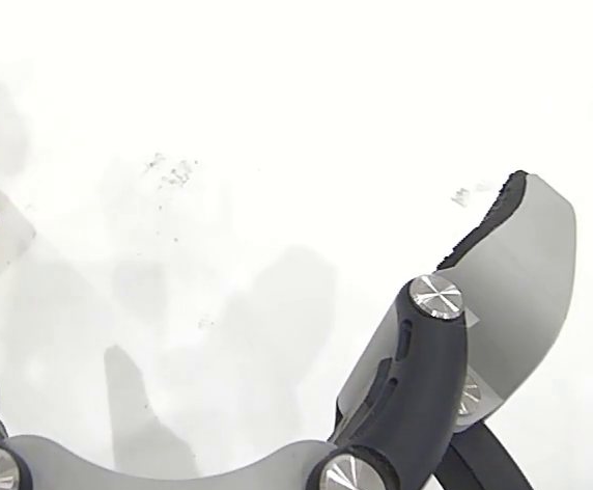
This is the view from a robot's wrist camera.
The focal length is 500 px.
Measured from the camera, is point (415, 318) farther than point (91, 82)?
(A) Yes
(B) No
B
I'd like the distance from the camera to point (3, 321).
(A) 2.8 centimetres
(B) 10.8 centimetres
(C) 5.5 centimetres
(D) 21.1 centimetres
D
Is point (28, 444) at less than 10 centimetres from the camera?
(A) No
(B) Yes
B
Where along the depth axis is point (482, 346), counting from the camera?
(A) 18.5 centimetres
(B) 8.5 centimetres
B
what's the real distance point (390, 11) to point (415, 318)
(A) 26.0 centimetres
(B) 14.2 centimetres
A
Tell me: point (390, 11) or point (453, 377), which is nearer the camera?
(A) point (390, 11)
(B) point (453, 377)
B
